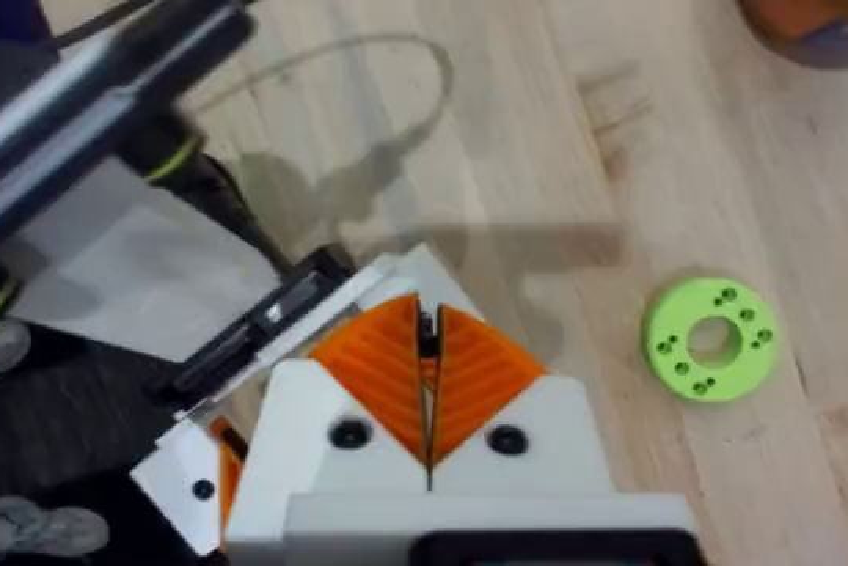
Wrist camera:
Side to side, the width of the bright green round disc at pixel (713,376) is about 9.0cm.
